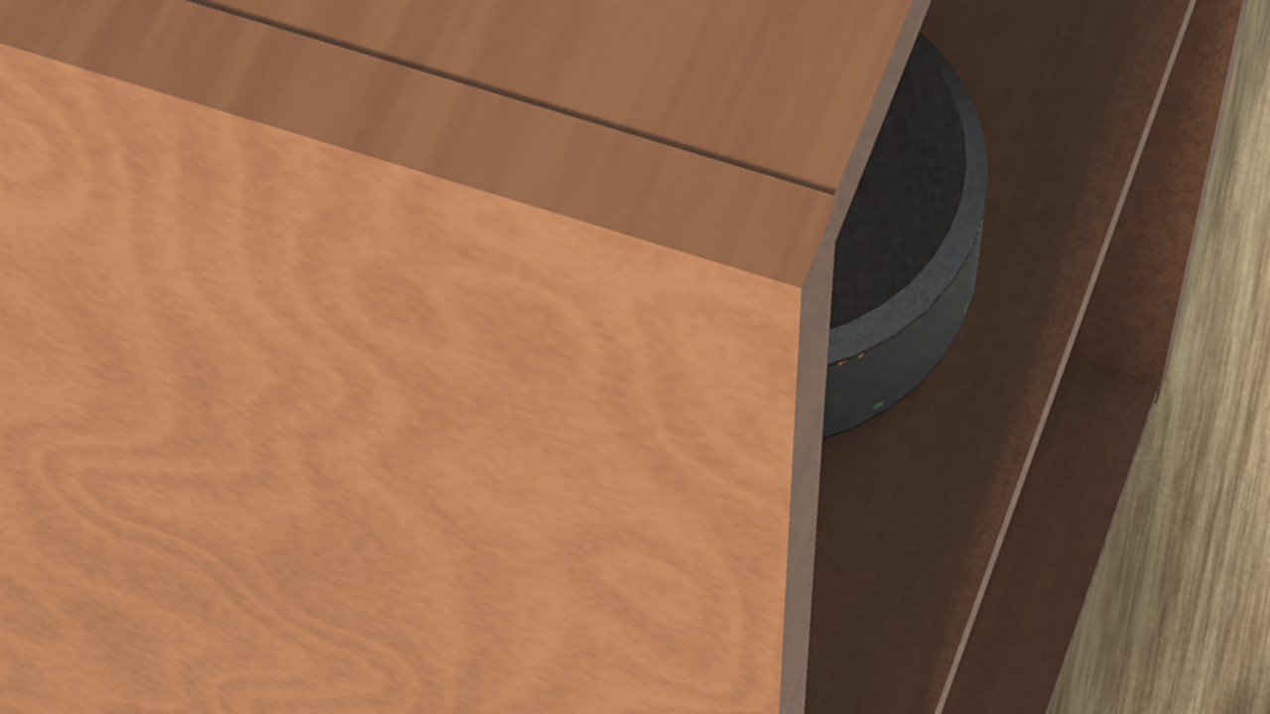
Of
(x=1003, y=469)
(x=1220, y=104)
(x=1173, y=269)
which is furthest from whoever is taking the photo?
(x=1173, y=269)

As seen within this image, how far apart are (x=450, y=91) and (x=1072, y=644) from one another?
2.142 ft

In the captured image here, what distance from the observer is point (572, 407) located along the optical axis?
42.0cm

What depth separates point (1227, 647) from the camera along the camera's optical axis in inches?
40.41

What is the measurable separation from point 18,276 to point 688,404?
3.16 inches

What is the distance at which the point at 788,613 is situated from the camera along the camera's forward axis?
447 millimetres

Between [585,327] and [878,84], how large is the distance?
3.9 centimetres

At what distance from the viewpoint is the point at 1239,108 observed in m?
1.109

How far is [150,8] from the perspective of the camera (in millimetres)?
400

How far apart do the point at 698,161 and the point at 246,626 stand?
135 millimetres

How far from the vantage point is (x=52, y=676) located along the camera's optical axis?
540 millimetres

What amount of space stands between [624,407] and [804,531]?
0.033 metres

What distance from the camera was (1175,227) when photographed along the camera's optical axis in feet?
3.241

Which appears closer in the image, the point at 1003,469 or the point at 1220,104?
the point at 1003,469

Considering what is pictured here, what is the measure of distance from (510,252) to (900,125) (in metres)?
0.312

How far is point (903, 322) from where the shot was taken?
26.99 inches

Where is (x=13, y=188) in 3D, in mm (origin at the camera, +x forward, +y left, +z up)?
(423, 66, 18)

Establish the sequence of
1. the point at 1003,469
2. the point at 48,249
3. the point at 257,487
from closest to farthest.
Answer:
the point at 48,249 → the point at 257,487 → the point at 1003,469

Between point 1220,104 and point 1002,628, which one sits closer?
point 1220,104

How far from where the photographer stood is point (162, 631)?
51.2cm

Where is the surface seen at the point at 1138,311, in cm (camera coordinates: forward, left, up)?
(102.7, -12.9, 1.2)

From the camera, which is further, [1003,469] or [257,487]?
[1003,469]

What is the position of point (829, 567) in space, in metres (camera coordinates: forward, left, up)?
(0.697, -0.034, -0.037)
